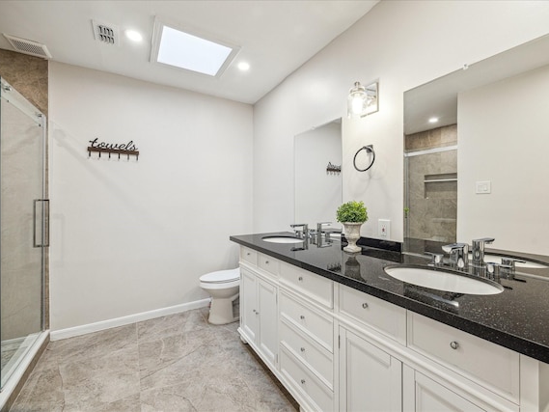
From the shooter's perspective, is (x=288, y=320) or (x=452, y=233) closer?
(x=452, y=233)

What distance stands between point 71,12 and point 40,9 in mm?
184

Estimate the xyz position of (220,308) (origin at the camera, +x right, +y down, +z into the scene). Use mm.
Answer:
(-544, 1035, 2684)

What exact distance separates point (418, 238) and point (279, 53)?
73.2 inches

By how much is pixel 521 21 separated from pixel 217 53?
204 cm

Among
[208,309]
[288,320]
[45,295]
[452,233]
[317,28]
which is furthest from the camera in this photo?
[208,309]

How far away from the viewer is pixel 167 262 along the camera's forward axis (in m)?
2.92

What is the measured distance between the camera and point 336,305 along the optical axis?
124 centimetres

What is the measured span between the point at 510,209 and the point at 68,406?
2637mm

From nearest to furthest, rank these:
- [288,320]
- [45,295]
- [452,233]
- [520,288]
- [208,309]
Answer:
[520,288]
[452,233]
[288,320]
[45,295]
[208,309]

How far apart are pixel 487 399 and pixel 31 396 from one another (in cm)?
246

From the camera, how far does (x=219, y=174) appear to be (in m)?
3.20

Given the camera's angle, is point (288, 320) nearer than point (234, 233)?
Yes

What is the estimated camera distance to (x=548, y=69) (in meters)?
1.05

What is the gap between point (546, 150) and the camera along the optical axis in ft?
3.42

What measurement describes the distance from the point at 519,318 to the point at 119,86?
332 centimetres

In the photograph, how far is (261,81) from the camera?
9.08 ft

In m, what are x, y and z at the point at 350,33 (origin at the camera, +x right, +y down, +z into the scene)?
(0.56, -1.27, 1.94)

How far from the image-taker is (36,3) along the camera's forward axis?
5.60ft

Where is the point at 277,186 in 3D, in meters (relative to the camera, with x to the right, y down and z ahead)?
(0.03, -0.21, 2.91)

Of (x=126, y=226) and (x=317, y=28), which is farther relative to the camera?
(x=126, y=226)

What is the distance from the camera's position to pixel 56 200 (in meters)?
2.43

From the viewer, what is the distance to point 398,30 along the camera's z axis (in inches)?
63.4
